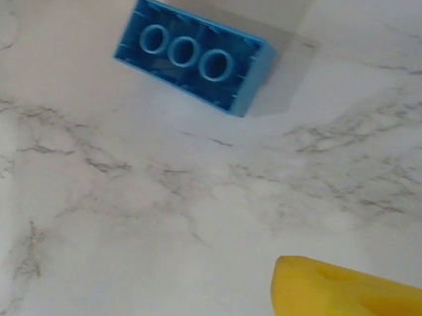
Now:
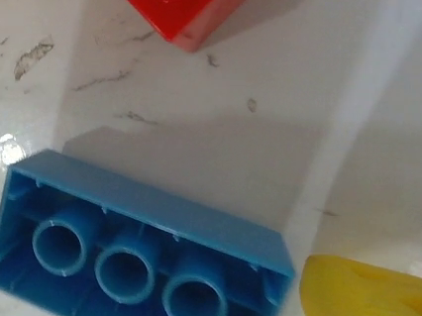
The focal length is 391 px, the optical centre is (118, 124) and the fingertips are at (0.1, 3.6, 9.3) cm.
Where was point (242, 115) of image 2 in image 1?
out of view
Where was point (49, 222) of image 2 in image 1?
[151, 26]
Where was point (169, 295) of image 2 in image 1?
[204, 61]
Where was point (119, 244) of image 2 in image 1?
[184, 35]
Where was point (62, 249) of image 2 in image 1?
[156, 41]
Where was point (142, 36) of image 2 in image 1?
out of view
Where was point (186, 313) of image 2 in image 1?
[211, 71]
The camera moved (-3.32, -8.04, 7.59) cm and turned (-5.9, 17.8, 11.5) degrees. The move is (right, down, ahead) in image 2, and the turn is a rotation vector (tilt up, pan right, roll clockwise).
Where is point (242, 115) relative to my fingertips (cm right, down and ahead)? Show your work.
In image 1: out of view, so can't triangulate
Depth by eye ≈ 9.5 cm
Right of the camera = (x - centre x) * depth / focal length = (242 - 118) * 9.5 / 391 = 3.0 cm
Down from the camera = (y - centre y) * depth / focal length = (115 - 124) * 9.5 / 391 = -0.2 cm
Offset = (right, down, depth) - fingertips = (3.0, -0.2, 9.5) - (0.1, 3.6, 9.3) = (2.9, -3.8, 0.2) cm
Between the fingers? no
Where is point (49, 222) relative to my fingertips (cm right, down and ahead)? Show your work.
In image 1: (151, 26)
Lens distortion: small
With the camera's turn undone = (151, 26) rotated by (5.9, -17.8, -11.5) degrees = (2, -14)
Shift in y = -14 - 222 = -236 px
Pixels from centre = -14 - 124 = -138 px
Depth = (focal length * move down - pixels from centre * move ahead) / shift = (391 * (-8.04) - (-138) * 7.59) / (-236) = (-3143.64 - (-1047.42)) / (-236) = -2096.22 / (-236) = 8.9 cm
Right of the camera = (x - centre x) * depth / focal length = (49 - 118) * 8.9 / 391 = -1.6 cm
Down from the camera = (y - centre y) * depth / focal length = (222 - 124) * 8.9 / 391 = 2.2 cm
Offset = (right, down, depth) - fingertips = (-1.6, 2.2, 8.9) - (0.1, 3.6, 9.3) = (-1.7, -1.4, -0.4) cm
Between the fingers? maybe
